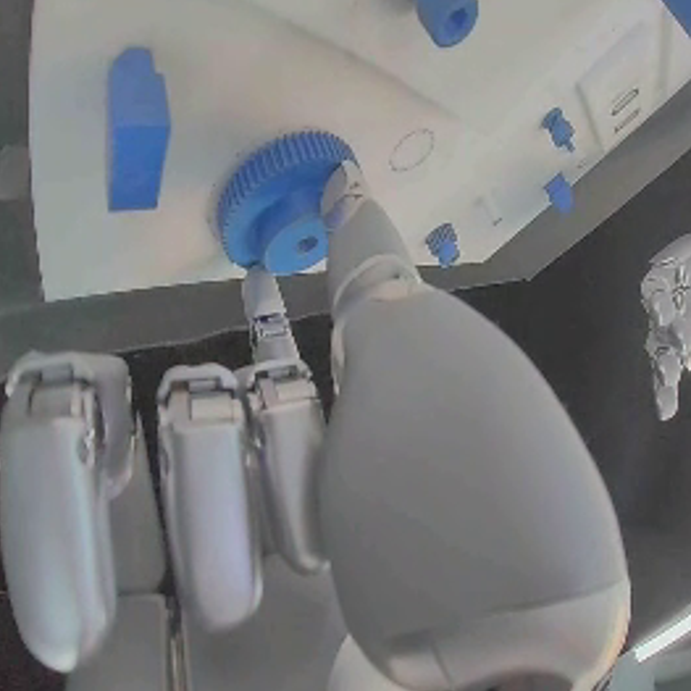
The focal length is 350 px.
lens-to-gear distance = 0.116 m
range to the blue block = 0.056 m
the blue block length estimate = 0.031 m
